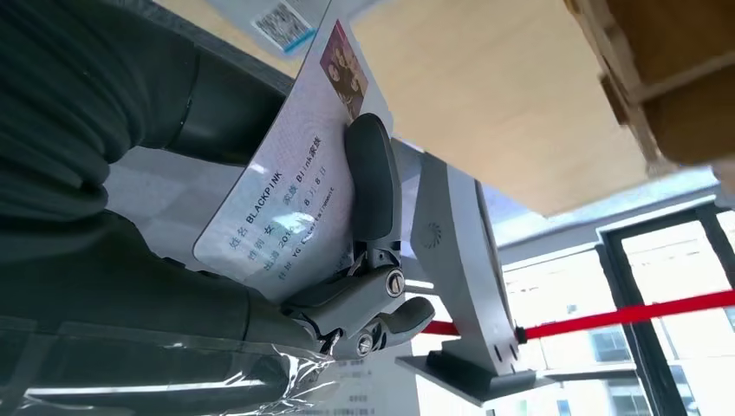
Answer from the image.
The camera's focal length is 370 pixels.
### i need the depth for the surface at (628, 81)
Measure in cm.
10.9

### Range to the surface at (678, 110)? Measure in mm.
123

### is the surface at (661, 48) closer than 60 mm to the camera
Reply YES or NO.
NO

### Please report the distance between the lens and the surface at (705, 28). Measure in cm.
10.4

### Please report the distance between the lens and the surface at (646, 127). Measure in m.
0.123

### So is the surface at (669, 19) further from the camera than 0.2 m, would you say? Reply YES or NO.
NO

